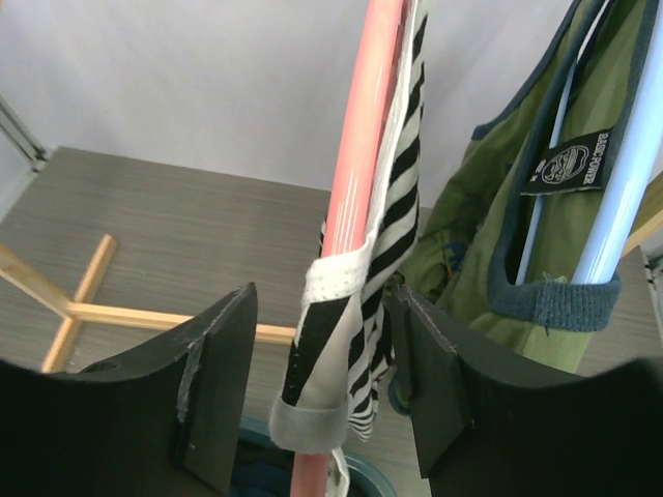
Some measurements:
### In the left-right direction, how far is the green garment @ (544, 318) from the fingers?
right 7.9cm

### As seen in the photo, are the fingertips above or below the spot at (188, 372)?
above

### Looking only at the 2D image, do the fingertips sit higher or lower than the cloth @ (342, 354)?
higher

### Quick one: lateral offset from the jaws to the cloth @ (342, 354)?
right 0.6cm

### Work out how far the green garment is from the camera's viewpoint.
about 14.6cm

